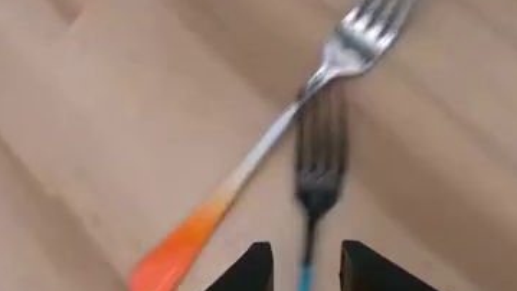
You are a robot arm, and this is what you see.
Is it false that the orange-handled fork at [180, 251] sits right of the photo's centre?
yes
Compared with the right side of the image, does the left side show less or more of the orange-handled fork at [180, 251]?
more
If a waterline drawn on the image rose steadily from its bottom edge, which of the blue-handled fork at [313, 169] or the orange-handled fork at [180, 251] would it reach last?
the blue-handled fork
